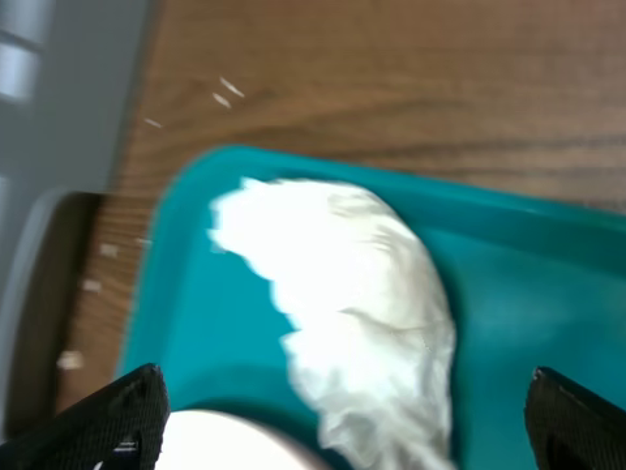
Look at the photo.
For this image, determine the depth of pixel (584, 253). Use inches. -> 5.0 inches.
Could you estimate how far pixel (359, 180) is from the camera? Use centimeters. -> 15.9 centimeters.
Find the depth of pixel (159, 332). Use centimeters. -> 22.1 centimeters.
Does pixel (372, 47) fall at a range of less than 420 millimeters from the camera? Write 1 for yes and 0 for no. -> 1
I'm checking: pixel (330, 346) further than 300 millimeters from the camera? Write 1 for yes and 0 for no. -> 0
